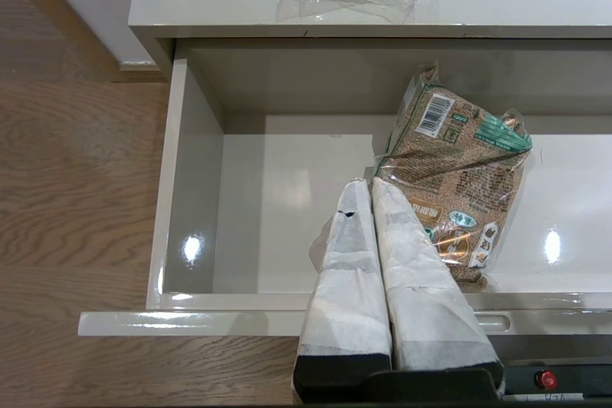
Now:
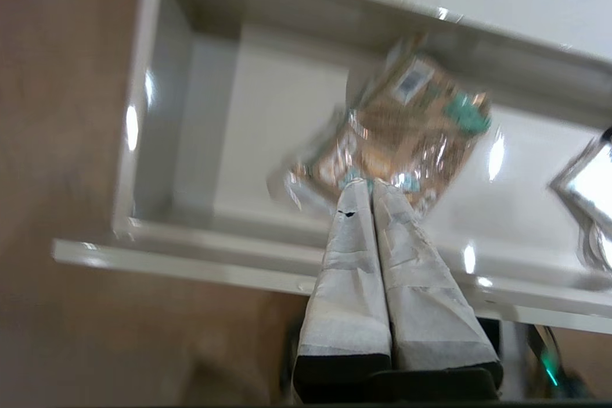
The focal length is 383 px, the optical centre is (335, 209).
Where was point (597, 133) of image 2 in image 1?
out of view
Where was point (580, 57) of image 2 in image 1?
[600, 31]
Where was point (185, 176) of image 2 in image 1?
[226, 265]
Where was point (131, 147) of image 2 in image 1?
[164, 217]
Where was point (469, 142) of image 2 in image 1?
[514, 163]
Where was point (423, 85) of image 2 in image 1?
[447, 116]
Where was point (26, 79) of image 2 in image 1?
[89, 234]
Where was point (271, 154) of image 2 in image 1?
[310, 226]
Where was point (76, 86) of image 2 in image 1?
[130, 230]
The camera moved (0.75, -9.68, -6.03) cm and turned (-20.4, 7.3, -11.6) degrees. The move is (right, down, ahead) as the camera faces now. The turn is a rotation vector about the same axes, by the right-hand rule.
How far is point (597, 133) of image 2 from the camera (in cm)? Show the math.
Match in image 1: out of view, so can't triangulate
Estimated depth ≈ 63.4 cm
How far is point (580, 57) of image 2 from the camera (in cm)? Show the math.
Match in image 1: (600, 31)
Lens distortion: small
Corrected for the turn = (600, 31) rotated by (20.4, -7.3, 11.6) degrees = (632, -78)
Shift in y = -78 − 57 = -135 px
Pixels from centre = -78 − 209 = -287 px
Depth = (focal length × move down − pixels from centre × move ahead) ÷ shift = (383 × (-9.68) − (-287) × (-6.03)) ÷ (-135) = (-3707.44 − 1730.61) ÷ (-135) = -5438.05 ÷ (-135) = 40.3 cm
